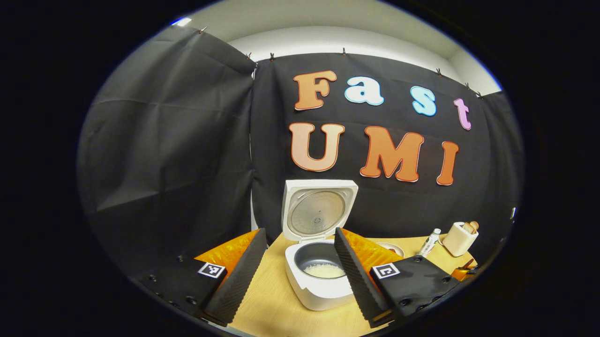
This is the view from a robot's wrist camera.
Prompt: Could you estimate how far the surface at 228,158 is from the camera? No need to be exact.
Response: 789 millimetres.

Prompt: Does the surface at 367,195 lie farther from the camera than the surface at 296,184?
Response: Yes.

Prompt: What is the depth value of the surface at 312,96? No need to be exact.
Response: 844 millimetres.

Prompt: Compare the depth of the surface at 258,172 and the surface at 211,182. Which is farther?
Response: The surface at 258,172.

Prompt: camera to the surface at 413,115 distance pls
No need to be exact.
Response: 657 millimetres.

Prompt: How far apart are the surface at 367,195 and the surface at 211,182 in real space, point to point? No need to be exact.
Response: 844 millimetres.

Prompt: Estimate how far the surface at 296,184 lies from the surface at 258,172 in the physical scene. No need to be exact.
Response: 681 millimetres.

